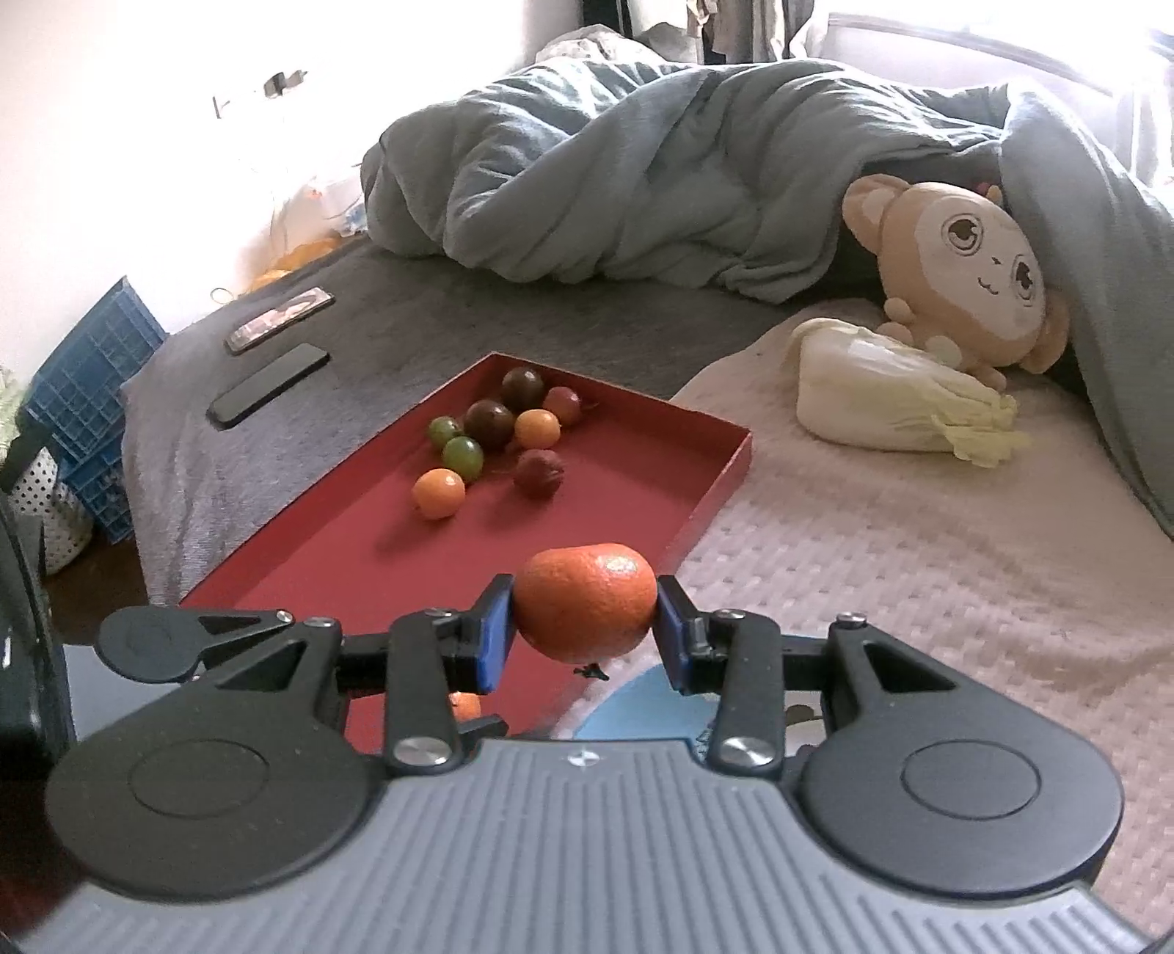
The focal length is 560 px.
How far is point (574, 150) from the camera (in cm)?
48.4
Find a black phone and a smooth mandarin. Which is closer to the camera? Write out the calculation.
Black phone: at (268, 386), depth ≈ 52.7 cm
Smooth mandarin: at (584, 610), depth ≈ 12.0 cm
Compare the depths: 12.0 < 52.7
Closer: smooth mandarin
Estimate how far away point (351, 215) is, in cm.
144.0
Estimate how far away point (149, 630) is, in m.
0.147
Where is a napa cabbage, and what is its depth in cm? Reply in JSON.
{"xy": [888, 401], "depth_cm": 33.4}
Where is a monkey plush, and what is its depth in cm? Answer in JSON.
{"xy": [962, 272], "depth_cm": 34.5}
